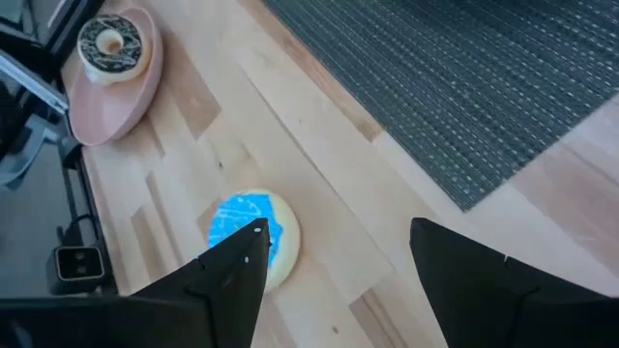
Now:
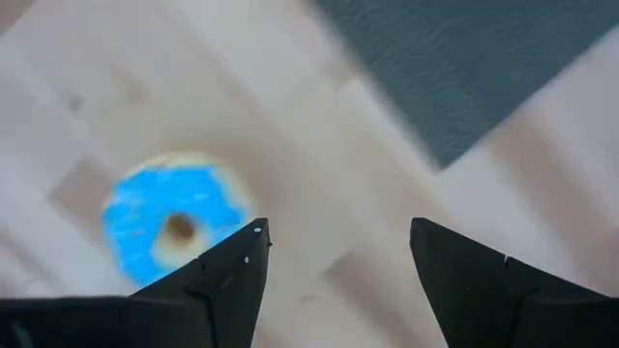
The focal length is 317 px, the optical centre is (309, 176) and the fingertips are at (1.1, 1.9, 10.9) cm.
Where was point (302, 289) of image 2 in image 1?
[330, 320]
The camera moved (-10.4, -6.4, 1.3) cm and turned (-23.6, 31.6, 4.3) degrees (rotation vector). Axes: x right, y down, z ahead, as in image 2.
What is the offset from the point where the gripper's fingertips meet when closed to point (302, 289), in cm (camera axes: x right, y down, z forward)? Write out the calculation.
Match in image 1: (330, 320)
Lens distortion: small
Corrected for the turn = (330, 320) rotated by (23.6, -31.6, -4.3) degrees = (153, 190)
Shift in x = 153 - 302 = -149 px
Pixels from centre = 153 - 309 = -156 px
Depth = (focal length * move right - pixels from centre * move ahead) / shift = (317 * (-10.4) - (-156) * 1.3) / (-149) = (-3296.8 - (-202.8)) / (-149) = -3094 / (-149) = 20.8 cm
Right of the camera = (x - centre x) * depth / focal length = (302 - 309) * 20.8 / 317 = -0.5 cm
Down from the camera = (y - centre y) * depth / focal length = (289 - 176) * 20.8 / 317 = 7.4 cm
From the fingertips = (right, down, depth) - fingertips = (-0.5, 7.4, 20.8) - (1.1, 1.9, 10.9) = (-1.6, 5.5, 9.9) cm
If I closed now, would that point be between the fingertips? no
